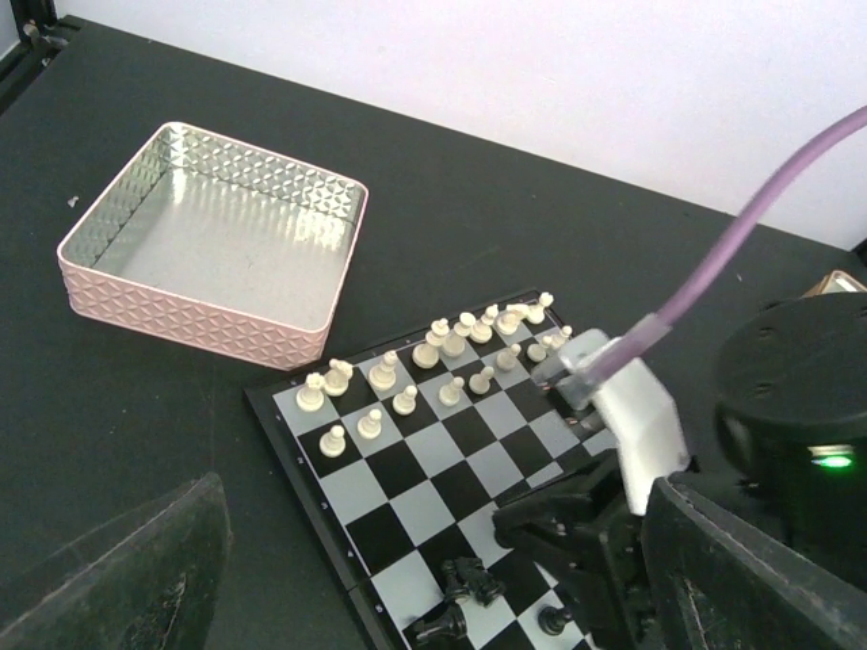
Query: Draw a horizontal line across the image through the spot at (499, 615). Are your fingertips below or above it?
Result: above
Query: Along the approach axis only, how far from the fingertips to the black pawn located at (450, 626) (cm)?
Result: 11.4
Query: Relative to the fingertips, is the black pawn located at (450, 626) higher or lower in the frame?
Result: lower
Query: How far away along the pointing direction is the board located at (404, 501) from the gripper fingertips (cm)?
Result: 17.9
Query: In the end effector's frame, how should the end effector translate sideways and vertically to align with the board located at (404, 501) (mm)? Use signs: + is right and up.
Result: (-23, -168)
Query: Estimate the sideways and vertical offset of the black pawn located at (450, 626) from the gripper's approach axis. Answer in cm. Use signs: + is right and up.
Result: (0.6, -19.5)
